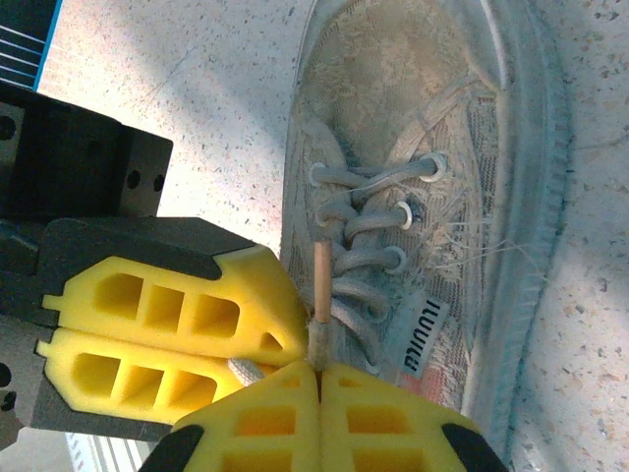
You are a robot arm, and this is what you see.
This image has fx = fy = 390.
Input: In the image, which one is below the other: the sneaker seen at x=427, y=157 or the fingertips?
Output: the fingertips
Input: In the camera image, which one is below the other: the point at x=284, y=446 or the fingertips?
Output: the point at x=284, y=446
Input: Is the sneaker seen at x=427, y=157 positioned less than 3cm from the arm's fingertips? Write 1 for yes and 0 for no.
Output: 0
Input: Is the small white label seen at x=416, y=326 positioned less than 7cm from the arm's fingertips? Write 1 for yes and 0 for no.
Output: 1
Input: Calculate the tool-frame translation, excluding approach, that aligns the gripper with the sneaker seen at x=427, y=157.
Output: 3.2cm right; 4.3cm up
